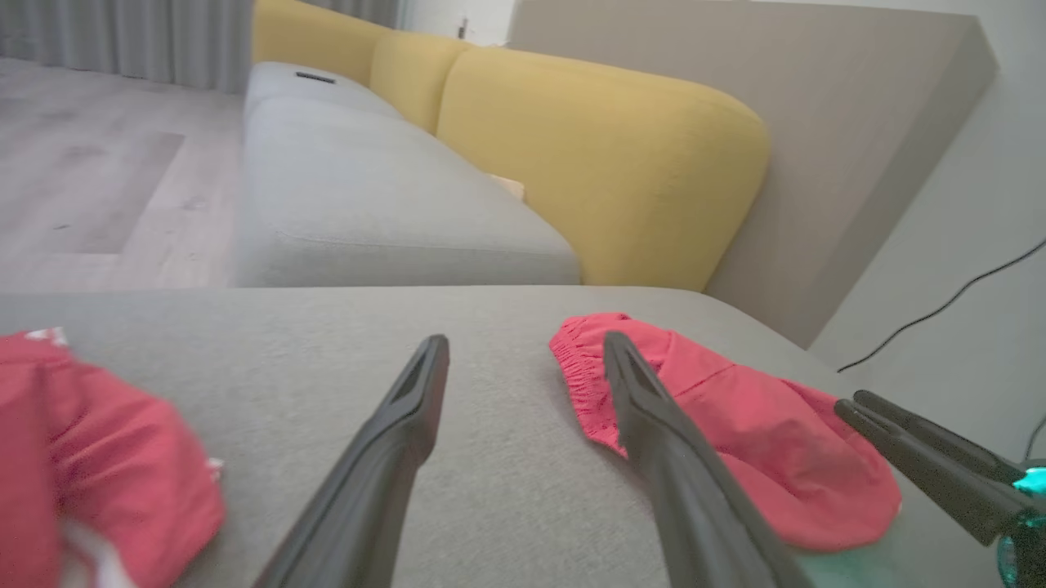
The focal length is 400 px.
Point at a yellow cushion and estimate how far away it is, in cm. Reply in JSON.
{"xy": [633, 149], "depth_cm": 73.2}
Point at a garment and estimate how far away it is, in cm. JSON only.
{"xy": [811, 472], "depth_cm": 27.8}
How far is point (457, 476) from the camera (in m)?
0.22
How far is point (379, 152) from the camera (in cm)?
85.2
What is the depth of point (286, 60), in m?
2.18
